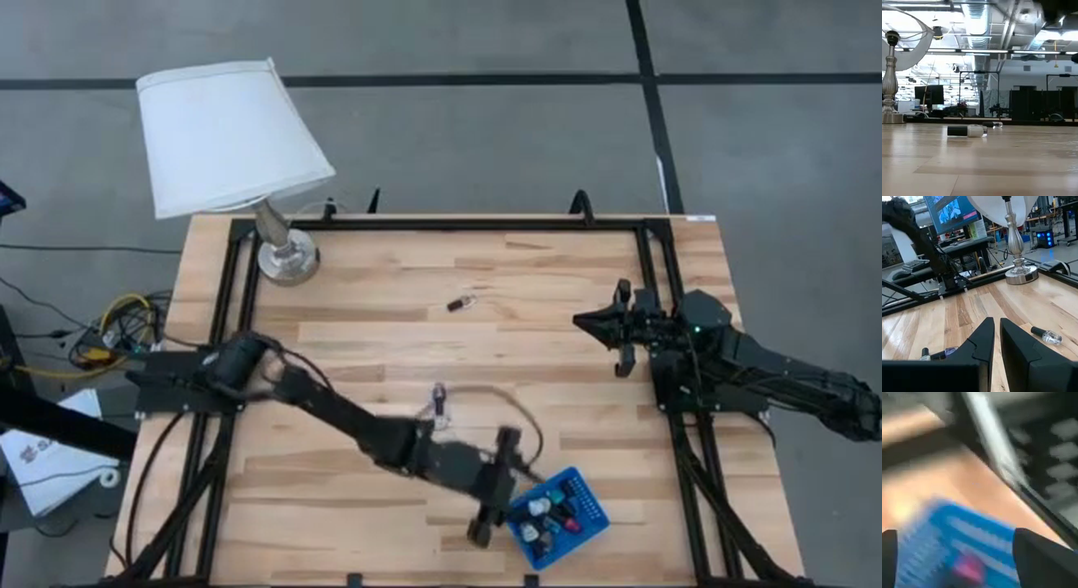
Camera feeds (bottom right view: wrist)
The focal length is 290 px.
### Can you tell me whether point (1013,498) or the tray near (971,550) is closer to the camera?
the tray near (971,550)

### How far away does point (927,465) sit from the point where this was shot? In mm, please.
402 mm

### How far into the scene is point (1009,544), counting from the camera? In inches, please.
9.3 in

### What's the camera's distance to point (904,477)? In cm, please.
38.3 cm

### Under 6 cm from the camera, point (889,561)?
no

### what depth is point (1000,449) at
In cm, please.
37.2 cm

